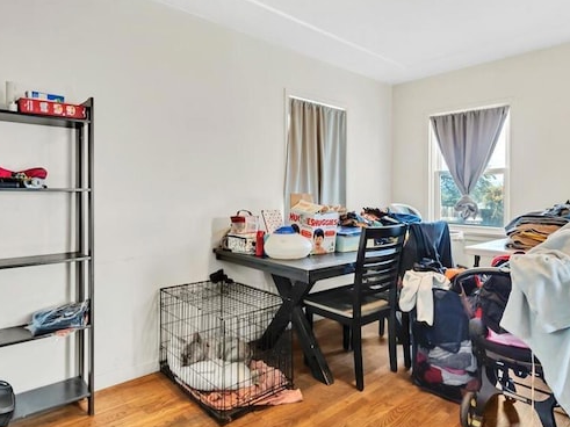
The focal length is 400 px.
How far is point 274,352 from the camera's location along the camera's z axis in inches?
110

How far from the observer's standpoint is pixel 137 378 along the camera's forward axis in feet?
8.23

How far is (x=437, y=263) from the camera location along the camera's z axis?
2701mm

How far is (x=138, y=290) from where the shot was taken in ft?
8.22

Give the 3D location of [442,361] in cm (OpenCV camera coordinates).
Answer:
(92, 87, 234)

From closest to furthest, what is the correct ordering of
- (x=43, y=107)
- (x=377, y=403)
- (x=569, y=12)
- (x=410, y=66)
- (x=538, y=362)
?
(x=538, y=362)
(x=43, y=107)
(x=377, y=403)
(x=569, y=12)
(x=410, y=66)

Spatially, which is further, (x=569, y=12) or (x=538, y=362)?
(x=569, y=12)

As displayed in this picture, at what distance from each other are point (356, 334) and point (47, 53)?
2361mm

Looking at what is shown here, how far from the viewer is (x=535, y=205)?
135 inches

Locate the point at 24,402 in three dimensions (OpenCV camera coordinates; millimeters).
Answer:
(-1319, 955, 2011)

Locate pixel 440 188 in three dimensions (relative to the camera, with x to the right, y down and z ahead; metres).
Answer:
(1.63, -0.26, 4.16)

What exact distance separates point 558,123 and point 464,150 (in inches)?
31.1

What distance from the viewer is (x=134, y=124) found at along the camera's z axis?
245cm

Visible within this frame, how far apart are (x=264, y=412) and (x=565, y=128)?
3180 mm

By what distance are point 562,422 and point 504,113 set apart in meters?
2.57

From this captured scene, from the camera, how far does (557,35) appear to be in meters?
3.06

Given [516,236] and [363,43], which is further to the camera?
[363,43]

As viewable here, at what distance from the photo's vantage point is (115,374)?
7.96 ft

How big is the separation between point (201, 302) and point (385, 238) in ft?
4.37

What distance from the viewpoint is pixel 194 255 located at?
2755 mm

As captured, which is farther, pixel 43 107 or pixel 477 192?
pixel 477 192

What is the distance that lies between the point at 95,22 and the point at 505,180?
138 inches

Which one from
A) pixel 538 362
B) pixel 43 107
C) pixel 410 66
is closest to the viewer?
pixel 538 362
